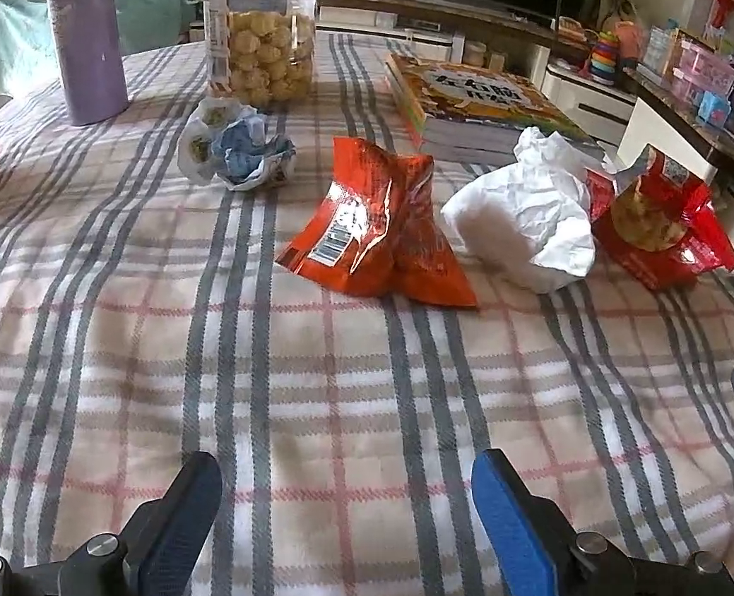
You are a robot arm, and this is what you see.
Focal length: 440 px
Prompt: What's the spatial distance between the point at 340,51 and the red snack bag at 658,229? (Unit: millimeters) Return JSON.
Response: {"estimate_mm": 454}

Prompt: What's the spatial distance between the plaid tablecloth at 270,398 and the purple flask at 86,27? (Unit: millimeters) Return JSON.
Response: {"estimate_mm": 352}

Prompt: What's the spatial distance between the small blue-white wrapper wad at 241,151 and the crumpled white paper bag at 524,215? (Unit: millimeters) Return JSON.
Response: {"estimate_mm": 156}

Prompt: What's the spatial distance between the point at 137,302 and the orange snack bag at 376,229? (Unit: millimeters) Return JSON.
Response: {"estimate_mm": 113}

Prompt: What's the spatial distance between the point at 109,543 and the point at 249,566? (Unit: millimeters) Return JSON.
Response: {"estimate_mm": 64}

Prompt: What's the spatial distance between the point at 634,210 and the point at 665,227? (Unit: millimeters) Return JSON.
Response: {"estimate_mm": 20}

